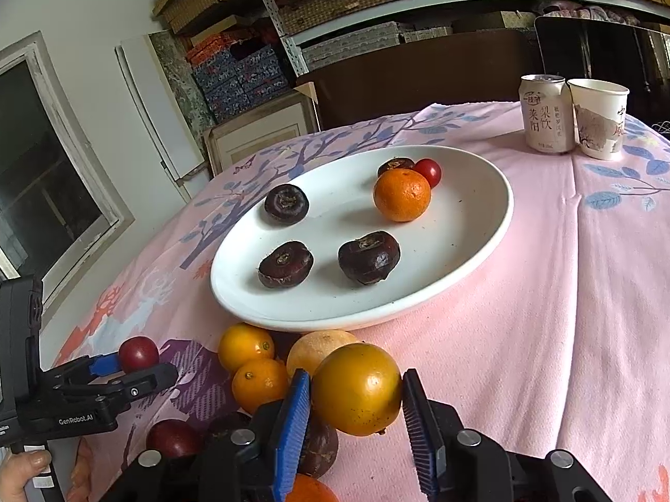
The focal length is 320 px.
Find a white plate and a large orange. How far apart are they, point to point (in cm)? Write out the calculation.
White plate: at (465, 220), depth ≈ 23.7 cm
Large orange: at (402, 194), depth ≈ 23.4 cm
Offset across the image ≈ 5.4 cm
Depth offset = 23.7 − 23.4 = 0.3 cm
Distance = √(offset across the image² + depth offset²) = √(5.4² + 0.3²) = 5.4 cm
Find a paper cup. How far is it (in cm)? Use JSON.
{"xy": [597, 126], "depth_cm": 22.4}
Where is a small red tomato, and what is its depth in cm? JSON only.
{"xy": [138, 352], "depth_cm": 21.1}
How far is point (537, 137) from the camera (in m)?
0.285
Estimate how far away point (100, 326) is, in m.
0.339
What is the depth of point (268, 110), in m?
1.143
